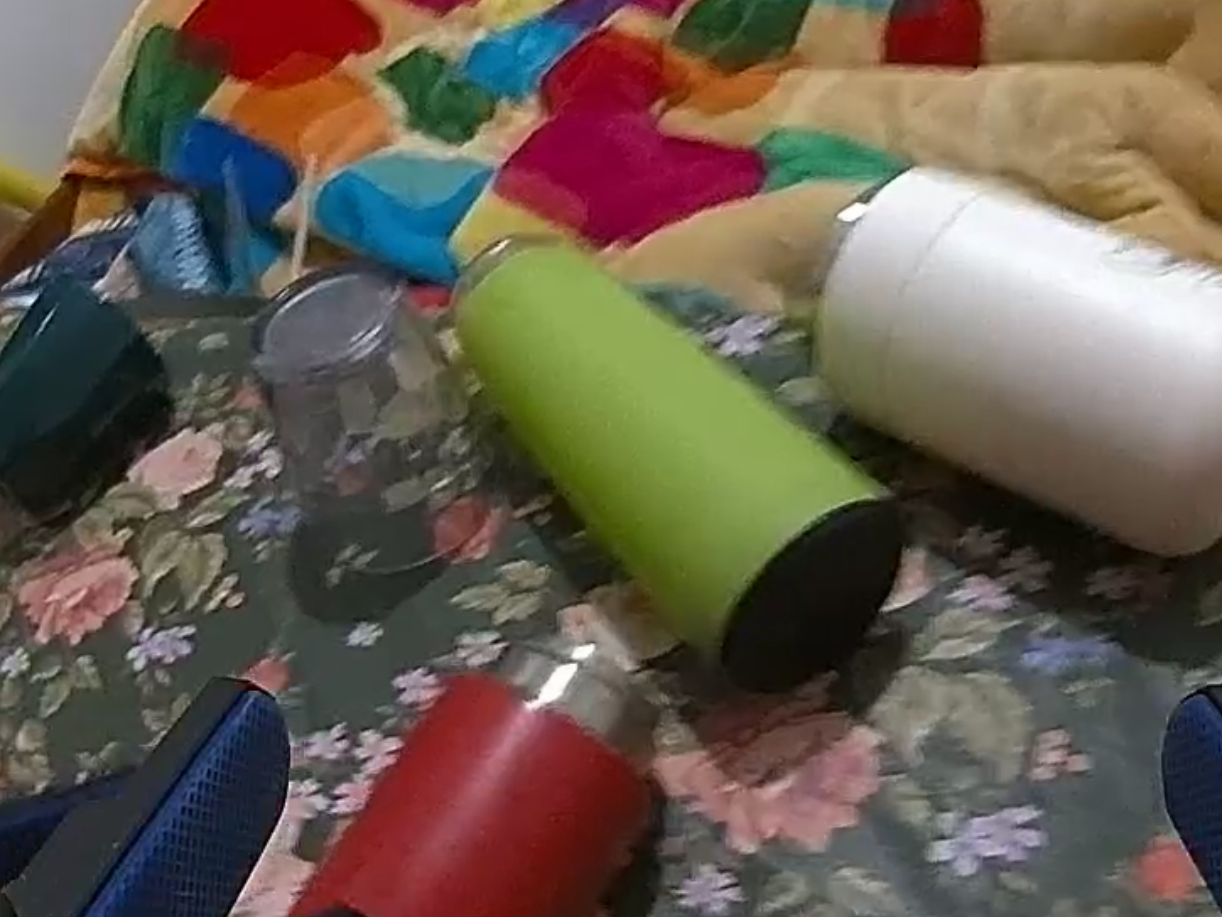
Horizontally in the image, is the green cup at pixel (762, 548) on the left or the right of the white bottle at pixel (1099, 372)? Left
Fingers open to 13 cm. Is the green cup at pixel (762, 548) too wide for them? Nope
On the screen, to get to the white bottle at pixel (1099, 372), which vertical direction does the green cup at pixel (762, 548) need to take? Up
